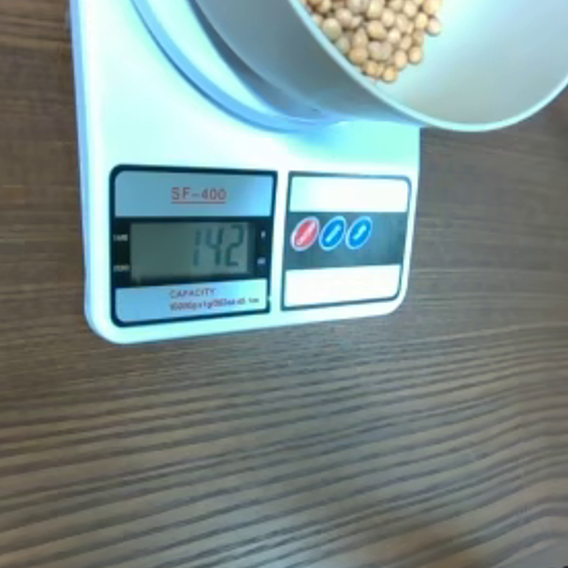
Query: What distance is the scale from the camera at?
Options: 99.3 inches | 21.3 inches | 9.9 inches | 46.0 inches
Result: 9.9 inches
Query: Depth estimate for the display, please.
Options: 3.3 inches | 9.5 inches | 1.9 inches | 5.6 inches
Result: 9.5 inches
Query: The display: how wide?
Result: 0.8 inches
